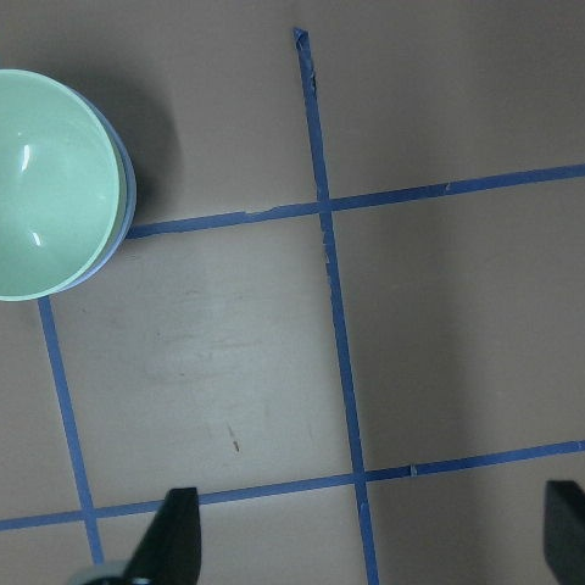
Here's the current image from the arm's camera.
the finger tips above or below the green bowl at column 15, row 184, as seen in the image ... below
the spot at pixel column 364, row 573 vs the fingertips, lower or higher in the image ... lower
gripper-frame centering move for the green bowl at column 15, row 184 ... left: 10.0 inches and up: 4.4 inches
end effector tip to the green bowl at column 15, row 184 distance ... 15.7 inches
